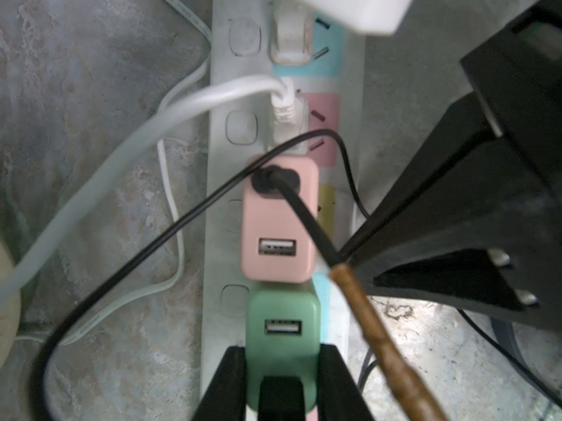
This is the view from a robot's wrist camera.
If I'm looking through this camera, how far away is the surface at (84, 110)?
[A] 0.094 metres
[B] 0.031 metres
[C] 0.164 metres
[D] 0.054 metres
C

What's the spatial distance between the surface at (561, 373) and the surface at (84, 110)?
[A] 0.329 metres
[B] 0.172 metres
A

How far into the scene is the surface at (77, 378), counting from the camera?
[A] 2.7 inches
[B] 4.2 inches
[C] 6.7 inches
C

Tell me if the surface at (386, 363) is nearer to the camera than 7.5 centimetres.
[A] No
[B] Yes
B

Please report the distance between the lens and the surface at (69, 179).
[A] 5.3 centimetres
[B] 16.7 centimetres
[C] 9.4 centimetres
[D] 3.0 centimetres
B

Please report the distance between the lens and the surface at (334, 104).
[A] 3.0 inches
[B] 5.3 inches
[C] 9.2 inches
B

